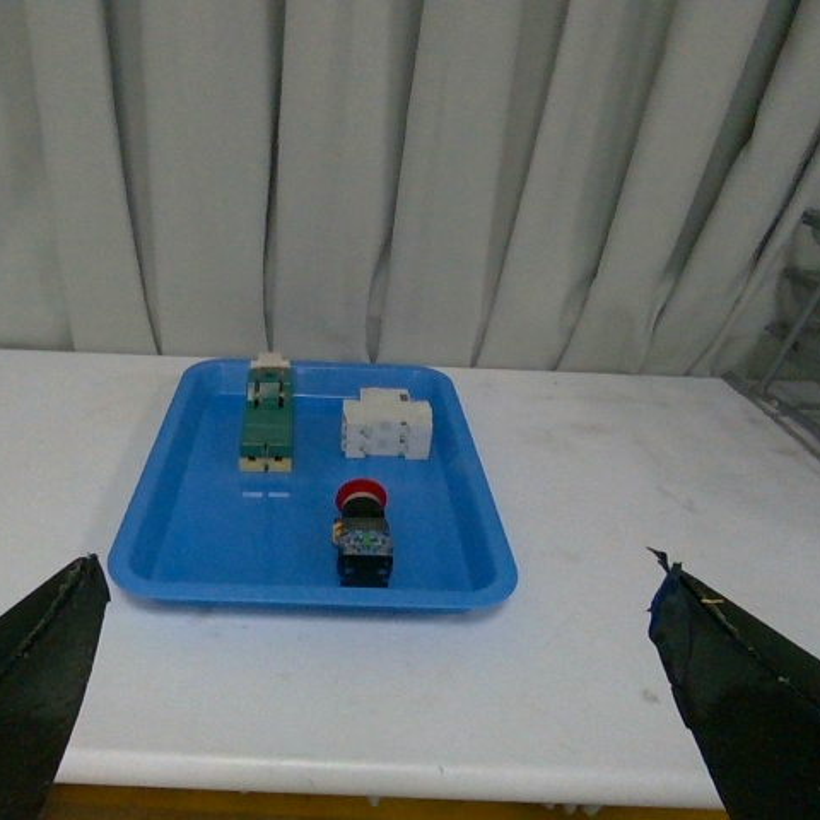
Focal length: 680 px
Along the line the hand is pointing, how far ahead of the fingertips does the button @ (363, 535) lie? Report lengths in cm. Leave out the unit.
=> 27.7
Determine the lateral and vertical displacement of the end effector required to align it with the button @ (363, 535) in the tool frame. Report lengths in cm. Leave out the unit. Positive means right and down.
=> 2.7, 22.3
